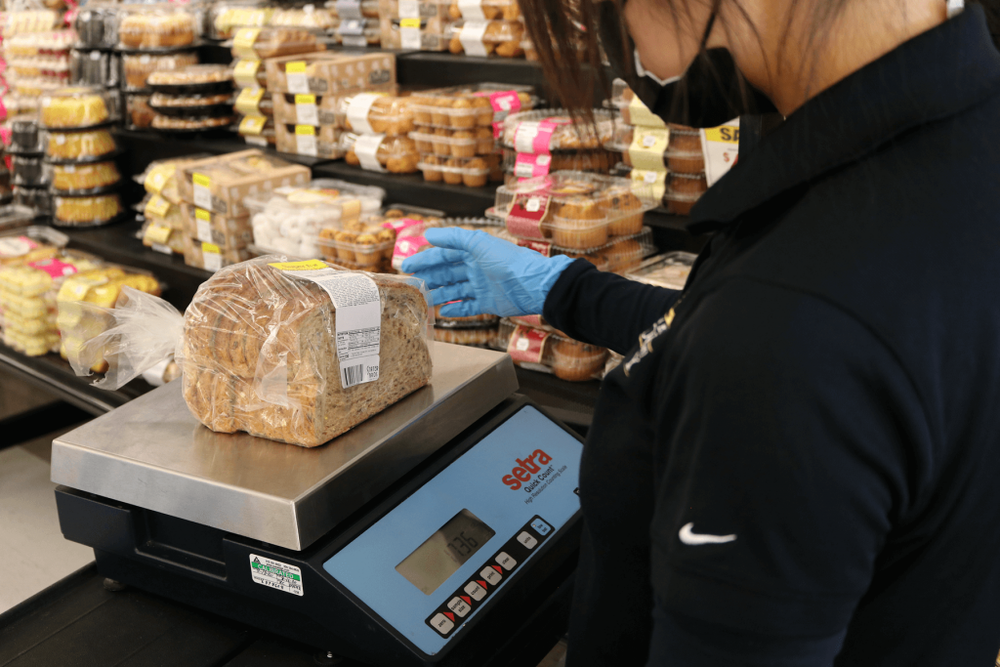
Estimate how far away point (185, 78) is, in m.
3.14
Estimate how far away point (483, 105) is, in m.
2.47
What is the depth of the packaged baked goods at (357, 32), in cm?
318.9
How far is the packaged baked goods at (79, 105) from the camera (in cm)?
319.9
